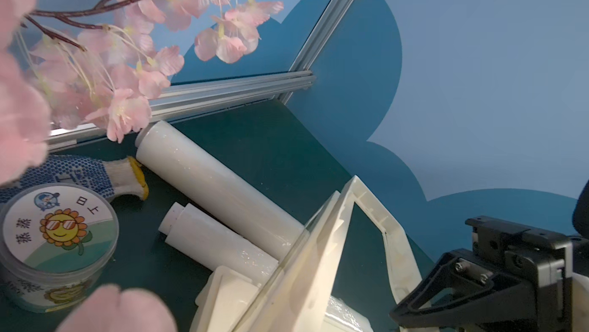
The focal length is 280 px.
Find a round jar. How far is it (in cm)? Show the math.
Pixel: (55, 224)
Endpoints: (47, 184), (68, 306)
Span in pixels = √((68 − 47)² + (306 − 184)²) = 124 px
Physical span ≈ 10.1 cm
Depth = focal length × physical span ÷ span in pixels = 280 × 10.1 ÷ 124 = 22.8 cm
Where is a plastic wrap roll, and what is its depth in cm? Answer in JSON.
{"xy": [196, 233], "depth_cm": 33.0}
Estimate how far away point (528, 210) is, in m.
0.61
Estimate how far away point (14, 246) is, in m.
0.20
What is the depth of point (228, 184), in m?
0.39
